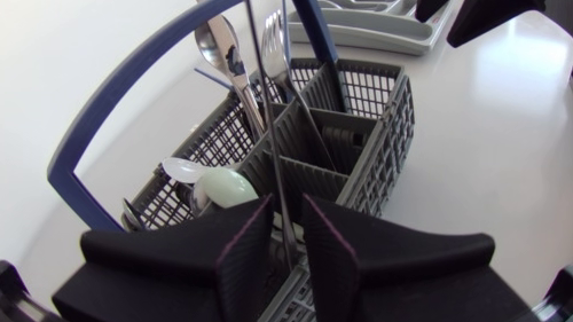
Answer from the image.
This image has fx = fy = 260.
Checking the fork at (276, 38) against the pale spoon at (226, 185), the one with less depth is the pale spoon.
The distance from the camera to the spot at pixel (118, 53) is 515 millimetres.
Comparing the spot at pixel (477, 214) with the spot at pixel (403, 29), the nearer to the camera is the spot at pixel (477, 214).
From the pale spoon at (226, 185) to the fork at (276, 38) it is 119 millimetres.
